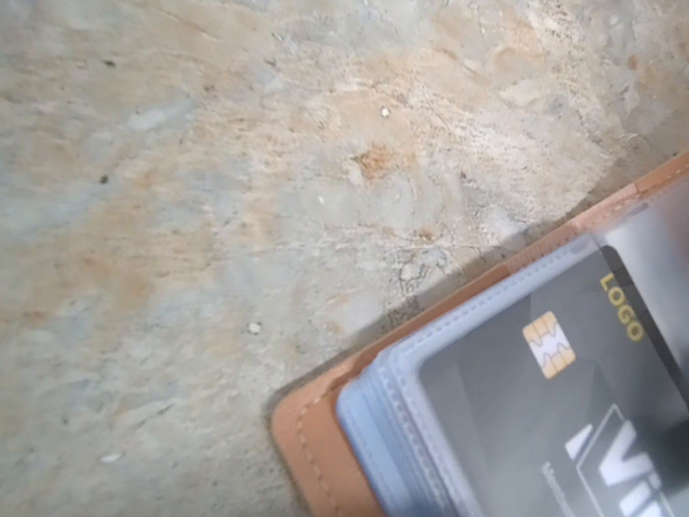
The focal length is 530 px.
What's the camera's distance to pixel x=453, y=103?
4.8 inches, roughly.
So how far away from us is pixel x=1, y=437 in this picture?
Depth: 3.6 inches.
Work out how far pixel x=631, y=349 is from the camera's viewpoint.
It's roughly 4.2 inches from the lens.
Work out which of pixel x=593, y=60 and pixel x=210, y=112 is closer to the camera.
The nearer one is pixel x=210, y=112.
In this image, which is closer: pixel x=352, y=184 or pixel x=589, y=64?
The closer one is pixel x=352, y=184.
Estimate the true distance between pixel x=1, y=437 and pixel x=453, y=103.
Best guess: 3.8 inches.
